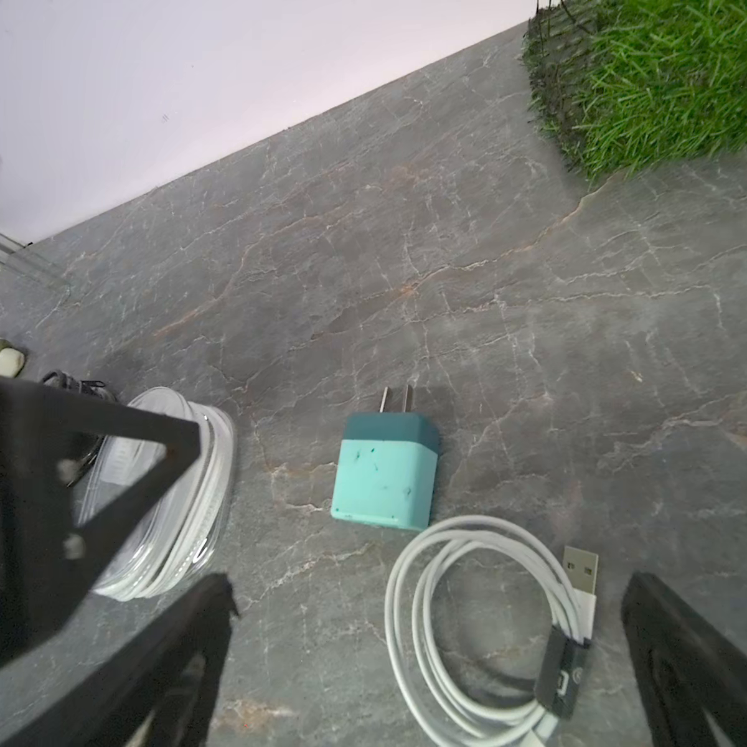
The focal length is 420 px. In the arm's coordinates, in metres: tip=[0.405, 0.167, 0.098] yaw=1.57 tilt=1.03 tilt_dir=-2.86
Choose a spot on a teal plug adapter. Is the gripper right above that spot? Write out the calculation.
Teal plug adapter: pixel (385, 475)
Spot straight below the gripper: (518, 607)
Gap right in the picture ≈ -0.046 m
Gap up in the picture ≈ 0.046 m
Picture right, in the arm's axes = (cos(yaw), sin(yaw)) = (cos(1.57), sin(1.57)) = (0.001, 1.000)
Picture up, in the arm's axes = (-sin(yaw), cos(yaw)) = (-1.000, 0.001)
Move = gap right × picture right + gap up × picture up = -0.046 × (0.001, 1.000) + 0.046 × (-1.000, 0.001) = (-0.046, -0.046) m
New position = tip + move = (0.405, 0.167) + (-0.046, -0.046) = (0.359, 0.121) m
Distance to move = √((-0.046)² + (-0.046)²) = 0.065 m
Lined up (within 0.02 m)? 0.065 ≥ 0.02, so no
